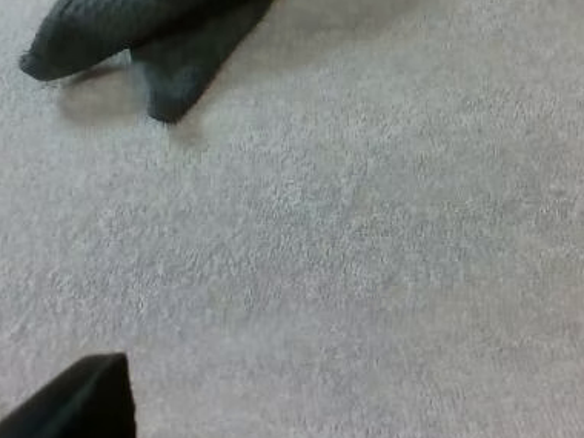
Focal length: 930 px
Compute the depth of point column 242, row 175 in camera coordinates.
Approximately 45.1 cm.

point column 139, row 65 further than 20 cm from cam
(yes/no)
Yes.

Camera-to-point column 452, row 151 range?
Approximately 43.3 cm.

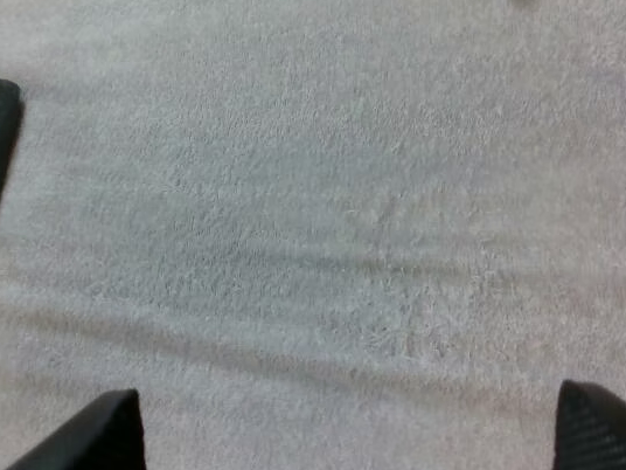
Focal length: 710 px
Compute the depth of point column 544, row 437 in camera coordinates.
Approximately 35.8 cm.

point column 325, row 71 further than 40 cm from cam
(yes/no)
Yes.

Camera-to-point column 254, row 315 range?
Approximately 45.3 cm.

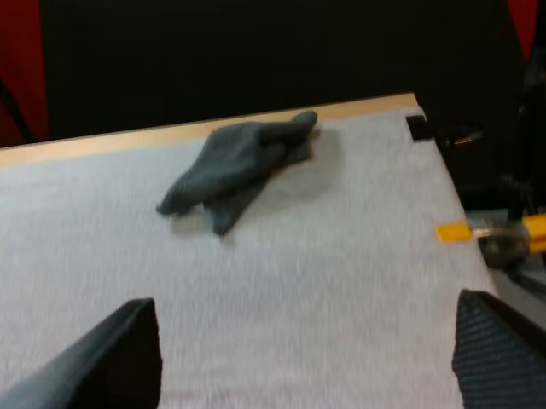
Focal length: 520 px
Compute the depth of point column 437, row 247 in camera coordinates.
Approximately 54.5 cm.

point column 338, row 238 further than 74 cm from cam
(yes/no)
No.

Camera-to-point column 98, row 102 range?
Approximately 145.0 cm.

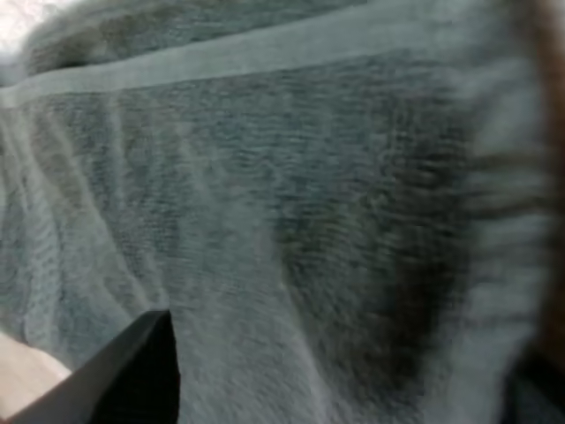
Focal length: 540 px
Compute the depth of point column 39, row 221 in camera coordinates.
Approximately 21.5 cm.

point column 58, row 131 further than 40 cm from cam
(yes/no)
No.

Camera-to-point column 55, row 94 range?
Approximately 17.9 cm.

